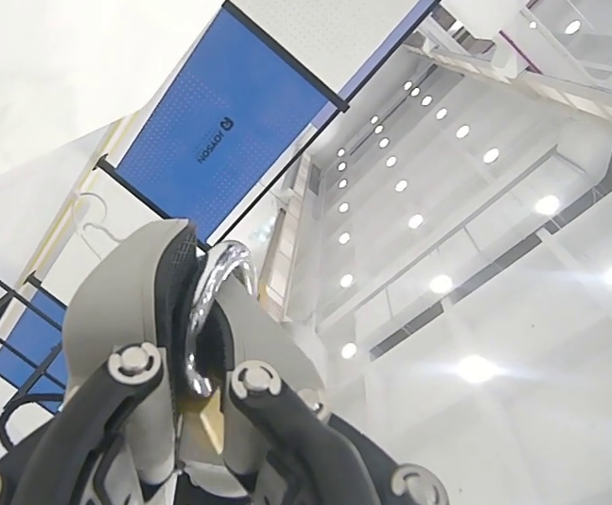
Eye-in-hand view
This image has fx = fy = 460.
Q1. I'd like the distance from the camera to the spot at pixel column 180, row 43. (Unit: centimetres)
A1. 53 centimeters.

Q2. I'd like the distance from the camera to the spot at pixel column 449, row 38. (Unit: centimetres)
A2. 1225 centimeters.

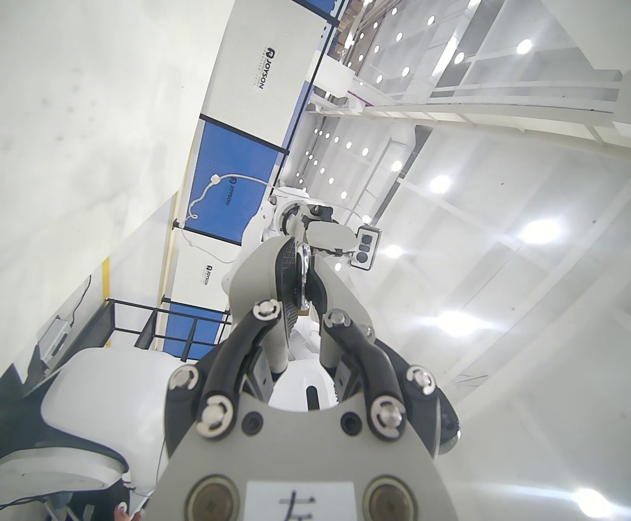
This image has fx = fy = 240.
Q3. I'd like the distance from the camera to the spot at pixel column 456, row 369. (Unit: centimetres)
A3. 657 centimeters.

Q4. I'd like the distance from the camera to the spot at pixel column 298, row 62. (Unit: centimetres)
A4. 242 centimeters.

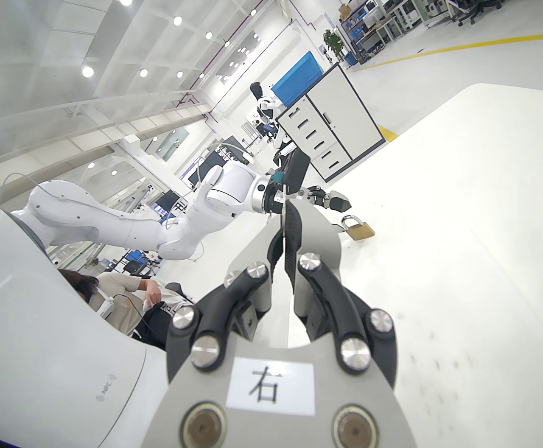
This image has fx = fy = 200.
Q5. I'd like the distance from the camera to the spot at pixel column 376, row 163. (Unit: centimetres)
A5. 55 centimeters.

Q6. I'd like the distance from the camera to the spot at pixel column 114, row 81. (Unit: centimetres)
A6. 403 centimeters.

